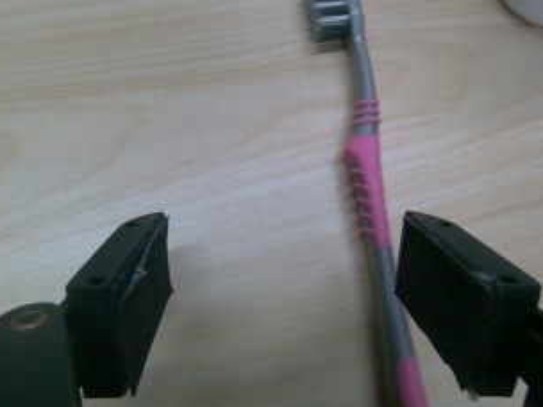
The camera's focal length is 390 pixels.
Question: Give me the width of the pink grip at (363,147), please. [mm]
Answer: Close to 10 mm.

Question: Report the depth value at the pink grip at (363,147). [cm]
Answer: About 12.4 cm.

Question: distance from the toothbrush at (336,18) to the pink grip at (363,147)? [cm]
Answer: It's about 4.9 cm.

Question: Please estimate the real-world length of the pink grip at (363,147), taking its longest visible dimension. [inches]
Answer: About 1.3 in, I think.

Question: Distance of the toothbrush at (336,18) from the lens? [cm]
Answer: Somewhere near 13.6 cm.

